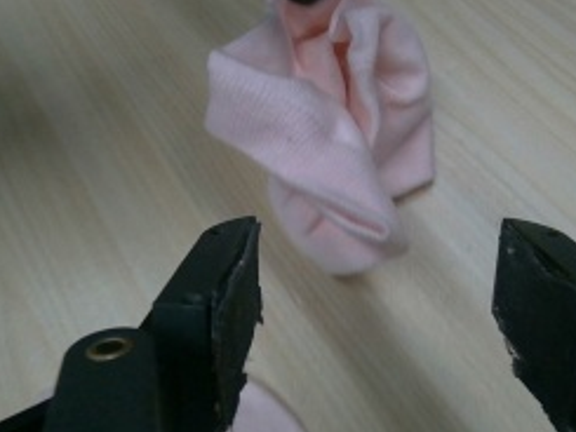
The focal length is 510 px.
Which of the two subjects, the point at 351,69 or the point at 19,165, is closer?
the point at 351,69

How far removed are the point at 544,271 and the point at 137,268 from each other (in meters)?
0.134

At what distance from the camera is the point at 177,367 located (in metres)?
0.073

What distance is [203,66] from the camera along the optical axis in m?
0.209

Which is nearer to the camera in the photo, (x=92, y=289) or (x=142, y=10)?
(x=92, y=289)

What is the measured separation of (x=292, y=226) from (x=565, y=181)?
90mm

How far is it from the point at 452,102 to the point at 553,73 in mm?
38

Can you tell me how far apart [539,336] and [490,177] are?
9.5 centimetres

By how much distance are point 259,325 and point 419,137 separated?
0.081 meters

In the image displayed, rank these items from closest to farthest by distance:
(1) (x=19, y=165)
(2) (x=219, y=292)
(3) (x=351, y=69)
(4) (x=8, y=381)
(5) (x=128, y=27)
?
(2) (x=219, y=292) → (3) (x=351, y=69) → (4) (x=8, y=381) → (1) (x=19, y=165) → (5) (x=128, y=27)

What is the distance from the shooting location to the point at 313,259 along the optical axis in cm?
16.2

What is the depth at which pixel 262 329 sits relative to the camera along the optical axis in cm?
15.8

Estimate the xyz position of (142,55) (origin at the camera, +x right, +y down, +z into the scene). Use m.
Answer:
(-0.059, -0.066, 0.218)

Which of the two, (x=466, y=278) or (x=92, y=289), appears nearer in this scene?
(x=466, y=278)

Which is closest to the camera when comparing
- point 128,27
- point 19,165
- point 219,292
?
point 219,292

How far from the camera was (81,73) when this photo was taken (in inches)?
8.65

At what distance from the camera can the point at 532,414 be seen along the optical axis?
132mm

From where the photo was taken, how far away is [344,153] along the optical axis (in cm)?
13.3

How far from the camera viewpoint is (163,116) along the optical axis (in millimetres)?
202

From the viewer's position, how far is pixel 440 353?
0.472ft

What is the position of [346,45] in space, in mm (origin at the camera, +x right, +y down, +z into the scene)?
(17, -50, 149)

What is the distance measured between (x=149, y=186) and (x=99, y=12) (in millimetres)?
97

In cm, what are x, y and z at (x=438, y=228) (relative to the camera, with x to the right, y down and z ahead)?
(4.8, 0.4, 16.0)
